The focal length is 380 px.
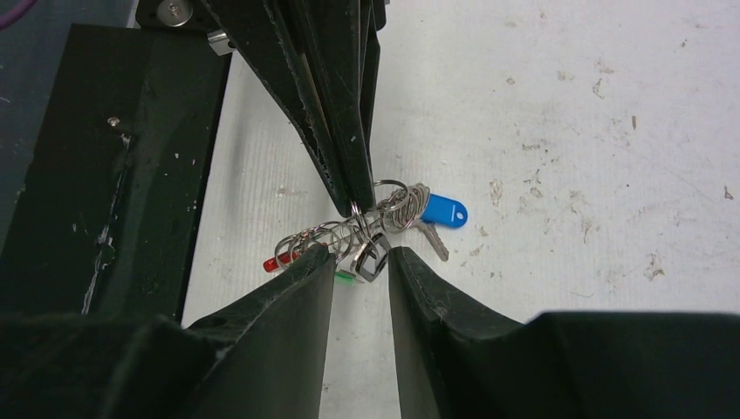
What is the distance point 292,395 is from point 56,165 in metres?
0.32

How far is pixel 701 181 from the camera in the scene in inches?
12.13

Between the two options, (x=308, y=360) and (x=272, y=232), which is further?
(x=272, y=232)

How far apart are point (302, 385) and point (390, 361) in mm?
193

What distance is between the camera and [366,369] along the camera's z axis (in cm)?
26.5

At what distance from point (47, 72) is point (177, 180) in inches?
5.84

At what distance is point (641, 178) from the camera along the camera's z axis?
0.31 metres

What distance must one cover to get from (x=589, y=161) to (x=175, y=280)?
336 millimetres

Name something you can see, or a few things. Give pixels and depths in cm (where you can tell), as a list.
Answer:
- green key [345, 276]
- keyring [325, 235]
- blue key [443, 211]: 28.3 cm

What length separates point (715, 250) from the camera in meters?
0.29

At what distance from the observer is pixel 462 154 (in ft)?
1.00

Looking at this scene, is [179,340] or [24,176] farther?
[24,176]

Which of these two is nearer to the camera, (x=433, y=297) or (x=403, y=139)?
(x=433, y=297)

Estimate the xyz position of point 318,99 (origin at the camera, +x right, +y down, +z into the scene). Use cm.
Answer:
(-1.6, -3.6, 12.5)

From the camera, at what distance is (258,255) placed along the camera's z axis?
11.06 inches

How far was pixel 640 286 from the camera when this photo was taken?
28.6 cm

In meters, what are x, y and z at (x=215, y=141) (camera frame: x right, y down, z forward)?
(-0.121, -0.053, 0.301)

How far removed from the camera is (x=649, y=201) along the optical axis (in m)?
0.30
